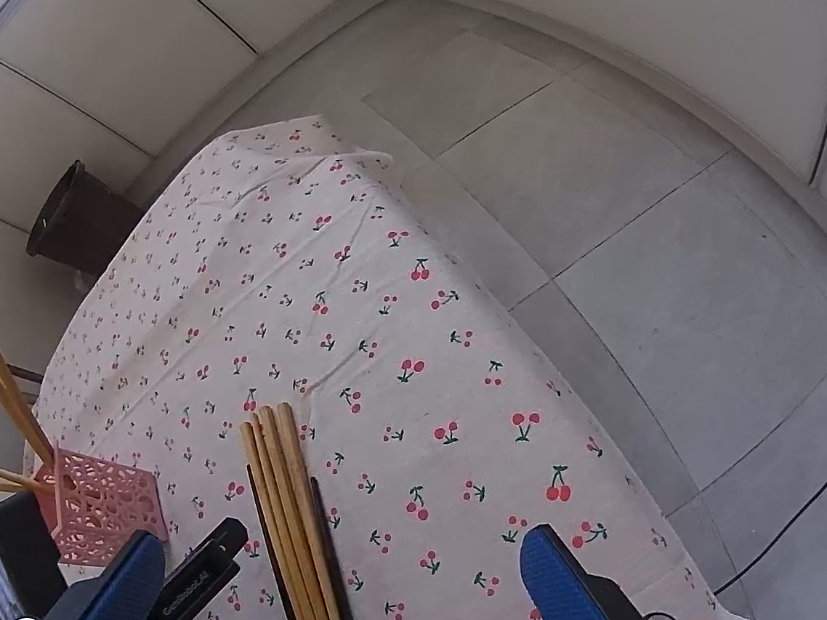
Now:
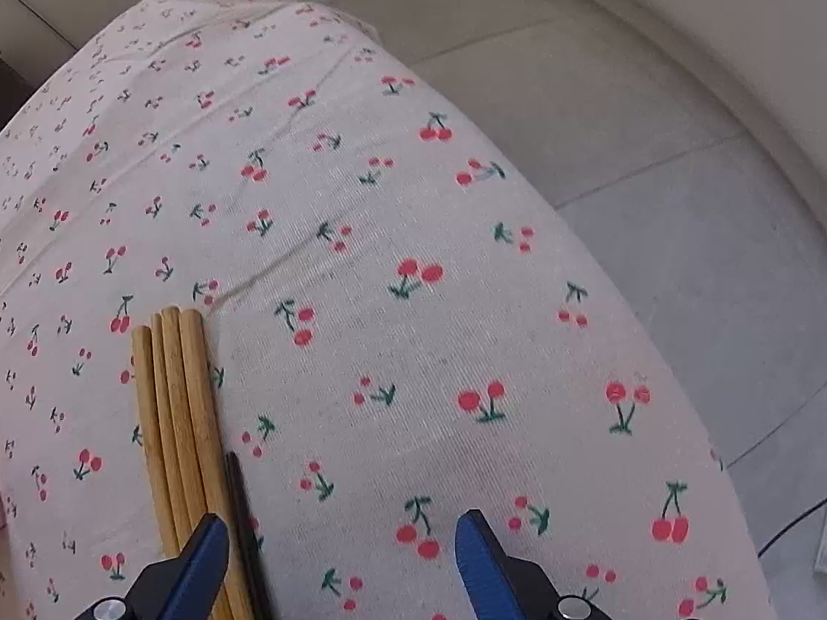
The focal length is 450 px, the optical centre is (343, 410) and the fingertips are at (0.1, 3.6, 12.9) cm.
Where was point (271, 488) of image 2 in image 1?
[343, 489]
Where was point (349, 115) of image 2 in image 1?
[371, 265]
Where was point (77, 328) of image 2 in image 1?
[219, 409]
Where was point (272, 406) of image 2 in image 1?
[341, 446]
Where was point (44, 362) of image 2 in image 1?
[196, 431]
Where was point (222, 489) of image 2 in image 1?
[307, 497]
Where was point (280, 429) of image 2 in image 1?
[346, 458]
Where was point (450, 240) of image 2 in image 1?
[429, 345]
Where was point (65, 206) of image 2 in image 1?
[195, 326]
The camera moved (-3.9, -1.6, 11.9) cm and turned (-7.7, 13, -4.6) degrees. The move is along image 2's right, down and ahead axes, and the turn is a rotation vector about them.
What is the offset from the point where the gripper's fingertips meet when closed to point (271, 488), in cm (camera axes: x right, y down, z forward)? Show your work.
Match in image 1: (343, 489)
Lens distortion: small
Without the rotation = (343, 489) rotated by (7.7, -13, 4.6) degrees = (236, 424)
Parallax in y = 424 - 488 = -64 px
Pixels from centre = 424 - 410 = 14 px
Depth = (focal length × move down - pixels from centre × move ahead) / parallax = (450 × (-1.6) - 14 × 11.9) / (-64) = (-720 - 166.6) / (-64) = -886.6 / (-64) = 13.9 cm
Right of the camera = (x - centre x) × depth / focal length = (271 - 343) × 13.9 / 450 = -2.2 cm
Down from the camera = (y - centre y) × depth / focal length = (488 - 410) × 13.9 / 450 = 2.4 cm
Offset = (right, down, depth) - fingertips = (-2.2, 2.4, 13.9) - (0.1, 3.6, 12.9) = (-2.3, -1.2, 1.0) cm
Between the fingers? maybe
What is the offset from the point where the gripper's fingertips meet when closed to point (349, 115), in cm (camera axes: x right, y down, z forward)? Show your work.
Match in image 1: (371, 265)
Lens distortion: too large to triangulate
Estimated depth ≈ 15.7 cm
Right of the camera ≈ 0.2 cm
Down from the camera ≈ -12.2 cm
Offset = (right, down, depth) - fingertips = (0.2, -12.2, 15.7) - (0.1, 3.6, 12.9) = (0.1, -15.8, 2.8) cm
Between the fingers? no
